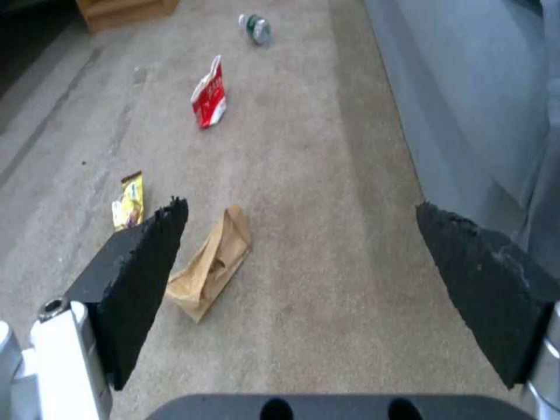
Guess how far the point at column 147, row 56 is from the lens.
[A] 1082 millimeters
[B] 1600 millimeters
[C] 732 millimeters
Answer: A
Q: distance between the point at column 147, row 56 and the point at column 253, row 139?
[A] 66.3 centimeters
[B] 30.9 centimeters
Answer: A
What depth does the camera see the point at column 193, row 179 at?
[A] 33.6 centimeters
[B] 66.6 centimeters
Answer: B
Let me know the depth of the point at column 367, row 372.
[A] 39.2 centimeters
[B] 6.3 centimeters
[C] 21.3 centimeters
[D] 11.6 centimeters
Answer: A
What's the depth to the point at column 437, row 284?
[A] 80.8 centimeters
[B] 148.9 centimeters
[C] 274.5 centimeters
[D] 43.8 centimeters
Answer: D
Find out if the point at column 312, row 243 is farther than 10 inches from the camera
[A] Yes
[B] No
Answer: A
